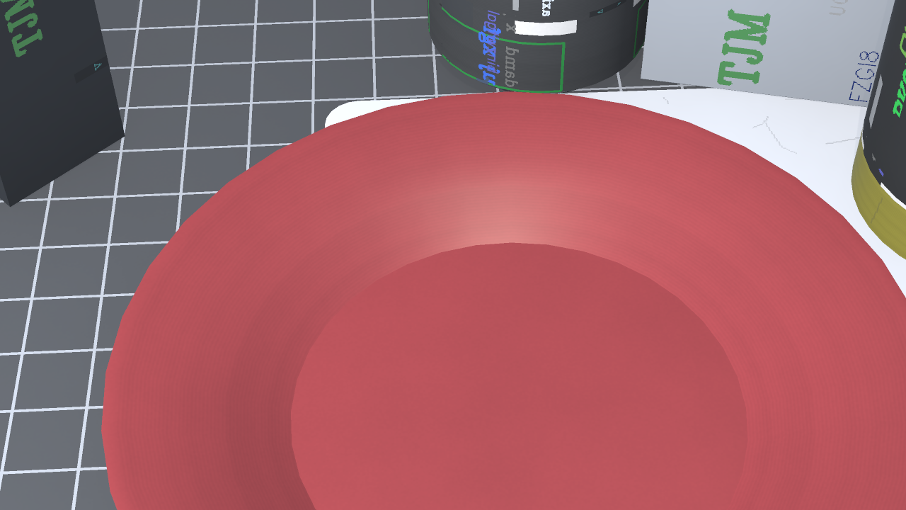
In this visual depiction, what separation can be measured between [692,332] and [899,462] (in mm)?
61

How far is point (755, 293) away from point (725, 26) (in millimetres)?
84

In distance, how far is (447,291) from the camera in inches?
14.71

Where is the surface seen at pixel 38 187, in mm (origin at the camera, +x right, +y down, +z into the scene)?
(-108, -18, 403)

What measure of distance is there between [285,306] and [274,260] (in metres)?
0.01

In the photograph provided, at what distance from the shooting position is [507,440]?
0.34 m

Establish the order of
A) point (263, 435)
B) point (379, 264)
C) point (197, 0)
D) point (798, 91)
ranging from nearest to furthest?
point (263, 435) → point (379, 264) → point (798, 91) → point (197, 0)

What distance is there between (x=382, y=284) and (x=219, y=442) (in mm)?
62

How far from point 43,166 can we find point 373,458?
0.415ft

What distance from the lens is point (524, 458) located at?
340 millimetres

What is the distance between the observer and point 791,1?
40.1 cm

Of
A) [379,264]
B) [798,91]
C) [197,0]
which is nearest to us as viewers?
[379,264]

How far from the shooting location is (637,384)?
1.162ft

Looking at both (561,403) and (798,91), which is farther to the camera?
(798,91)

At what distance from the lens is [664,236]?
0.38m

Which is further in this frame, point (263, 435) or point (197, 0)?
point (197, 0)

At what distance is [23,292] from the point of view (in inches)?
14.99

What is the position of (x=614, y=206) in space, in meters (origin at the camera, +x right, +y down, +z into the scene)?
(0.040, -0.012, 0.385)

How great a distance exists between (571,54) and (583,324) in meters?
0.08

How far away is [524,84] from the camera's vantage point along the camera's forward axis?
1.367 ft

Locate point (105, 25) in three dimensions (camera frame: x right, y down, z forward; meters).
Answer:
(-0.101, -0.067, 0.450)

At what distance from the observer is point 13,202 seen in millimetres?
399
